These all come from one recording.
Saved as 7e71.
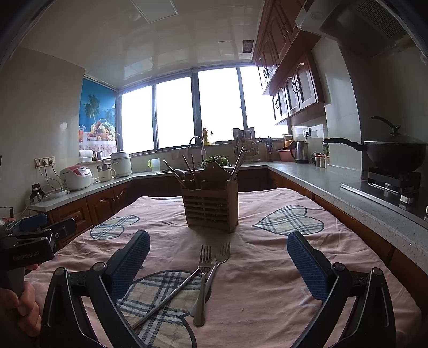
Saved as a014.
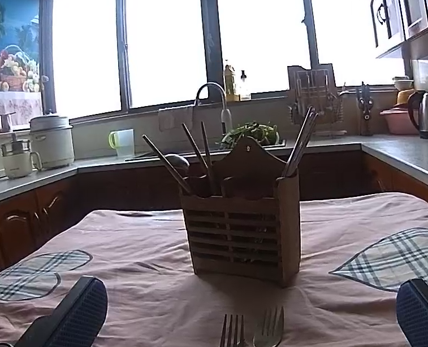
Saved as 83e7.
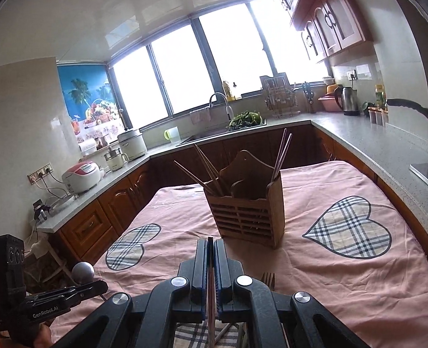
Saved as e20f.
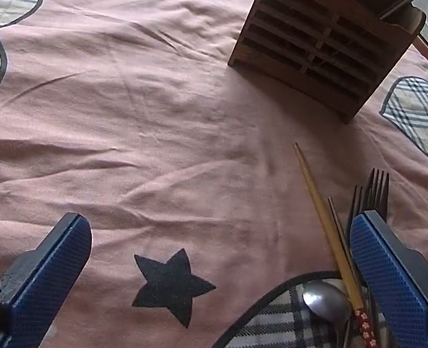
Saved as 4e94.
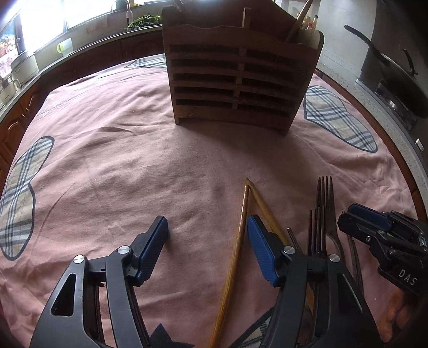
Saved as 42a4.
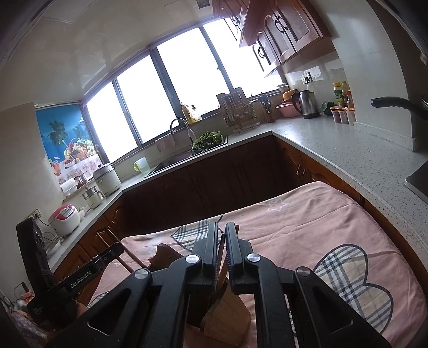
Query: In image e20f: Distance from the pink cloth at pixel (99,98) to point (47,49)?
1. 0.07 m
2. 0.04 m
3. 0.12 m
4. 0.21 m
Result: 1.
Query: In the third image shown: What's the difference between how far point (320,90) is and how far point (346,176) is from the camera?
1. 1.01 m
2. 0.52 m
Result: 1.
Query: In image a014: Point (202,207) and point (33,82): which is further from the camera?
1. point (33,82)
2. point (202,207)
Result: 1.
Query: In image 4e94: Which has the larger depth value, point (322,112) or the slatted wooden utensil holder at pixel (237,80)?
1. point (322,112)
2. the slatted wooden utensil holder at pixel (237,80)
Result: 1.
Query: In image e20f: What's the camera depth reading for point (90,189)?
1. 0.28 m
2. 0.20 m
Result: 2.
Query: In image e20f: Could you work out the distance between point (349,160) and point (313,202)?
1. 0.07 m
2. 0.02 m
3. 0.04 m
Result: 1.
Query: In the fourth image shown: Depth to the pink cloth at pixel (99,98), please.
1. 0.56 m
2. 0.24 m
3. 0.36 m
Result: 2.
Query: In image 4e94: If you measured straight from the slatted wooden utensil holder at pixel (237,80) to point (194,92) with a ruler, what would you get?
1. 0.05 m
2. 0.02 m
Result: 1.
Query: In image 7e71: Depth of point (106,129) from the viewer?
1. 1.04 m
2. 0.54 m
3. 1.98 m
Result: 3.
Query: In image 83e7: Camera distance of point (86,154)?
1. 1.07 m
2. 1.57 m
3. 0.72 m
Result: 2.
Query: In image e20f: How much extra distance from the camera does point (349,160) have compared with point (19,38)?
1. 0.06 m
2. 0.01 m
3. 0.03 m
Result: 1.
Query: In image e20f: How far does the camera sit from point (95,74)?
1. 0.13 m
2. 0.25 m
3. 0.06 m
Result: 2.
